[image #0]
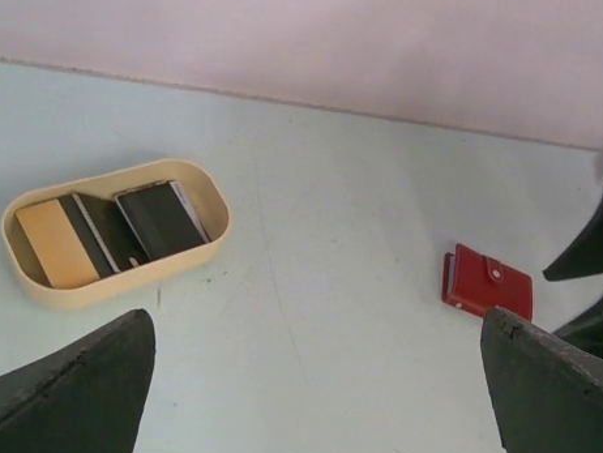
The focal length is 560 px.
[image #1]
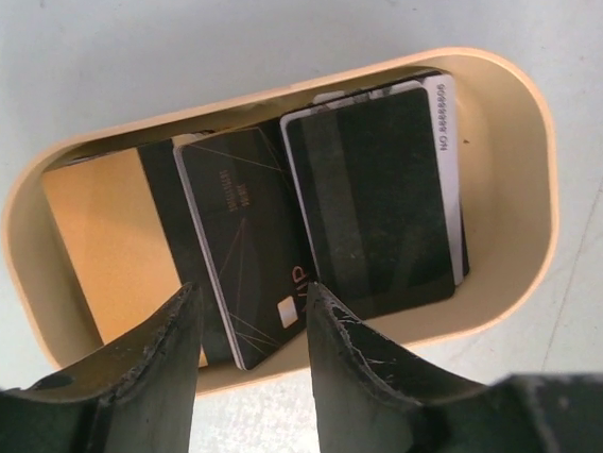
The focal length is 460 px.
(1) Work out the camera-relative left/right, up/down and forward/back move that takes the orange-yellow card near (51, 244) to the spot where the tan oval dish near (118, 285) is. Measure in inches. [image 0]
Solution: right: 1.9; down: 1.3; forward: 0.7
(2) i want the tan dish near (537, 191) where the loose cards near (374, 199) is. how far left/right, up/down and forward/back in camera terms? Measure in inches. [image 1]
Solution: left: 2.1; down: 0.1; forward: 0.6
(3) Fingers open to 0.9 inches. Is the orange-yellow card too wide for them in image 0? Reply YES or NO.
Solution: YES
